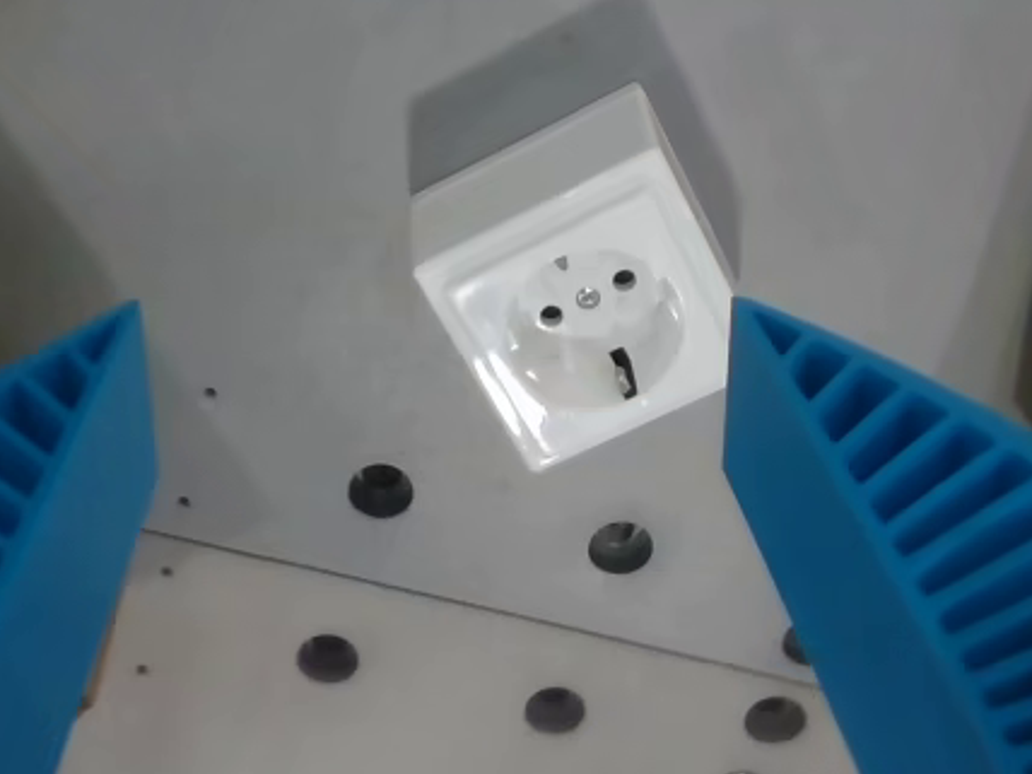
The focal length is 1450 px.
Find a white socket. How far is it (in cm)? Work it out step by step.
Position in the image: (565, 256)
Edge pixels: (511, 147), (648, 421)
Span in pixels = √((648 − 511)² + (421 − 147)²) = 306 px
True span ≈ 7.4 cm
Depth = focal length × true span / span in pixels = 1450 × 7.4 / 306 = 35.1 cm
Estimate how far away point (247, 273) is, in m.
0.376
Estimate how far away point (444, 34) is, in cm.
34.8
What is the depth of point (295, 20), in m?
0.346
